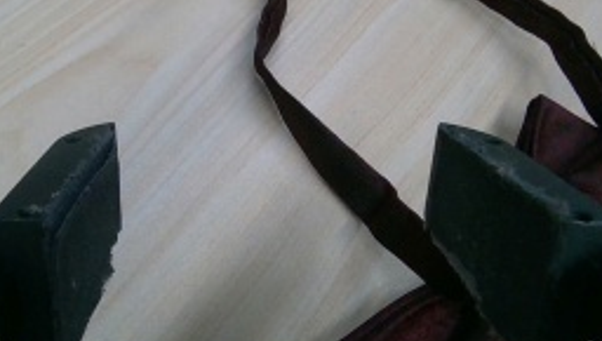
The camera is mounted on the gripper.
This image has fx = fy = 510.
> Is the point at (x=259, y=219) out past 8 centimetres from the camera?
yes
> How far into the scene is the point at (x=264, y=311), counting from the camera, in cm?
About 14.9 centimetres from the camera.
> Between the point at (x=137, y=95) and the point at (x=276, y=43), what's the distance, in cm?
Just about 5.5 centimetres.
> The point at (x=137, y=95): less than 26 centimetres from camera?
yes
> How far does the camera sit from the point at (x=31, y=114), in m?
It's about 0.160 metres away.
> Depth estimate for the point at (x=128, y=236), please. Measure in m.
It's roughly 0.150 metres from the lens.
